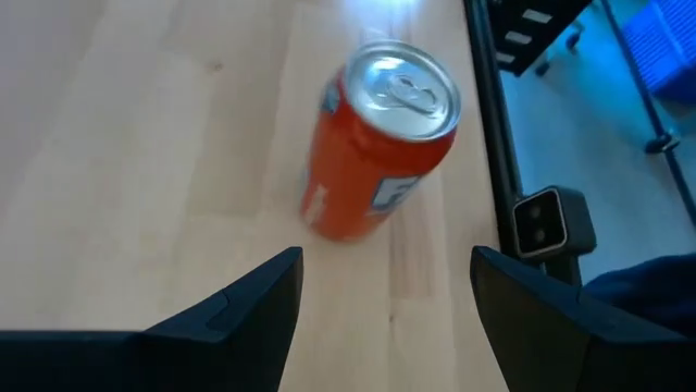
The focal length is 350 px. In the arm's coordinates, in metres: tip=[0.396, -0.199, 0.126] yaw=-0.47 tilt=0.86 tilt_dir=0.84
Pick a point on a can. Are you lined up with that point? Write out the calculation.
Can: pixel (389, 110)
Going straight down, the gripper lands at: (309, 322)
Error right in the picture: about 0.008 m
Error up in the picture: about 0.067 m
Picture right, in the arm's axes = (cos(yaw), sin(yaw)) = (cos(-0.47), sin(-0.47)) = (0.892, -0.453)
Picture up, in the arm's axes = (-sin(yaw), cos(yaw)) = (0.453, 0.892)
Move = error right * picture right + error up * picture up = 0.008 * (0.892, -0.453) + 0.067 * (0.453, 0.892) = (0.037, 0.056) m
Target = tip + move = (0.396, -0.199) + (0.037, 0.056) = (0.433, -0.143) m
Length of the move = sqrt(0.037^2 + 0.056^2) = 0.067 m
Lined up (within 0.02 m)? 0.067 >= 0.02, so no
